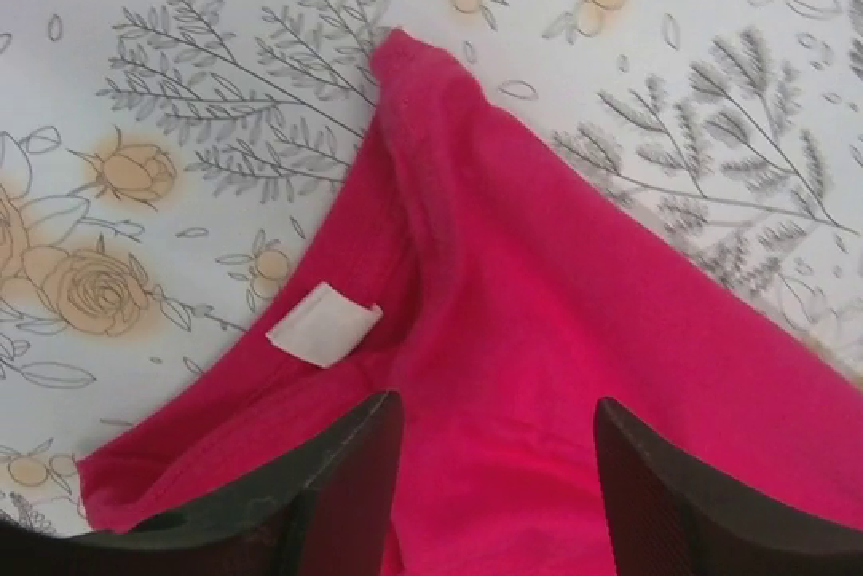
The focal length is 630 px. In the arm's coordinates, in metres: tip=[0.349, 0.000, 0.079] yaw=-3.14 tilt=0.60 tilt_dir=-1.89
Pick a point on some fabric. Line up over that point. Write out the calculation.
Fabric: at (530, 300)
Going straight down, the gripper lands at: (457, 338)
Error right in the image ~ 0.024 m
Error up in the image ~ 0.011 m
Image right, in the arm's axes = (cos(yaw), sin(yaw)) = (cos(-3.14), sin(-3.14)) = (-1.000, -0.002)
Image up, in the arm's axes = (-sin(yaw), cos(yaw)) = (0.002, -1.000)
Move = error right * image right + error up * image up = 0.024 * (-1.000, -0.002) + 0.011 * (0.002, -1.000) = (-0.024, -0.011) m
New position = tip + move = (0.349, 0.000) + (-0.024, -0.011) = (0.325, -0.011) m
Length of the move = sqrt((-0.024)**2 + (-0.011)**2) = 0.026 m
Lined up to begin with (within 0.02 m)? 0.026 >= 0.02, so no
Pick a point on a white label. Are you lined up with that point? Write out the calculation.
White label: at (327, 324)
Going straight down, the gripper lands at: (457, 338)
Error right in the image ~ -0.040 m
Error up in the image ~ 0.006 m
Image right, in the arm's axes = (cos(yaw), sin(yaw)) = (cos(-3.14), sin(-3.14)) = (-1.000, -0.002)
Image up, in the arm's axes = (-sin(yaw), cos(yaw)) = (0.002, -1.000)
Move = error right * image right + error up * image up = -0.040 * (-1.000, -0.002) + 0.006 * (0.002, -1.000) = (0.040, -0.006) m
New position = tip + move = (0.349, 0.000) + (0.040, -0.006) = (0.389, -0.006) m
Length of the move = sqrt(0.040**2 + (-0.006)**2) = 0.040 m
Lined up (within 0.02 m)? 0.040 >= 0.02, so no
